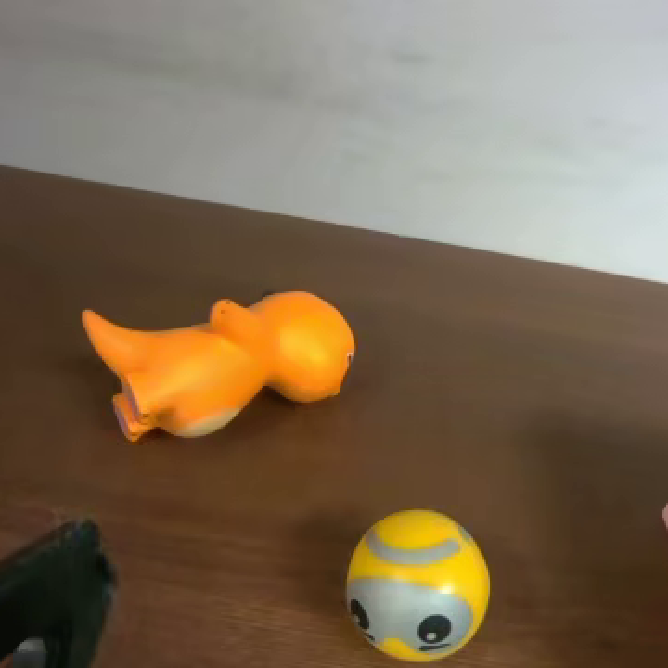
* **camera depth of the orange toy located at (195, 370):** 12.1 in
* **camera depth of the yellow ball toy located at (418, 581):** 8.9 in
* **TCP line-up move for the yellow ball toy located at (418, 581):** Right by 0.3 in / down by 4.3 in
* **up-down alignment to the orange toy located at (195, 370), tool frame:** Down by 3.1 in
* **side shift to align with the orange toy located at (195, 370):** Left by 4.1 in
